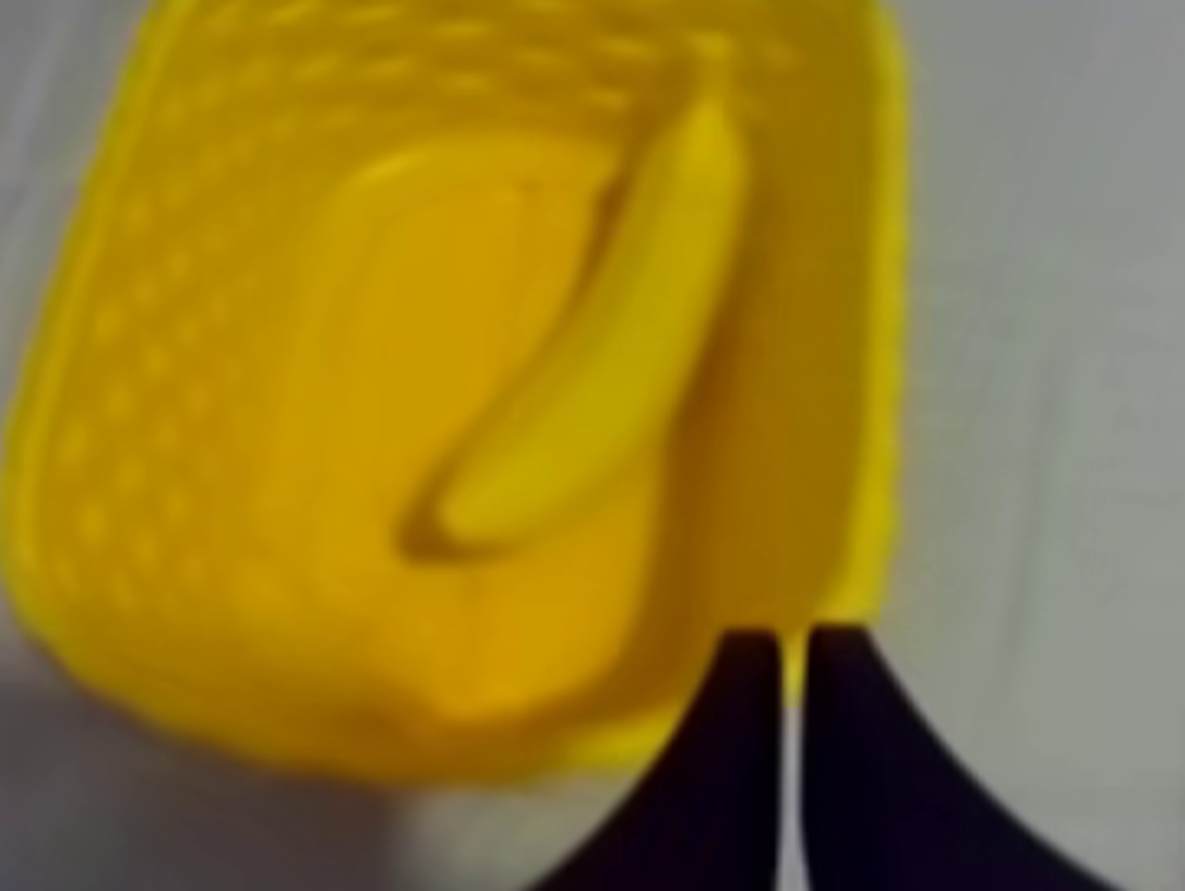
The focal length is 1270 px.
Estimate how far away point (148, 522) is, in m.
0.288
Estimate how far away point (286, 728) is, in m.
0.229
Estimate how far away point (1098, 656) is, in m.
0.380
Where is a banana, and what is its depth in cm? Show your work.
Location: (617, 316)
Endpoints: (499, 547), (742, 143)
Size in the image = √((742 − 499)² + (547 − 143)²) = 471 px
Physical size ≈ 14.0 cm
Depth = focal length × physical size / size in the image = 1270 × 14.0 / 471 = 37.7 cm
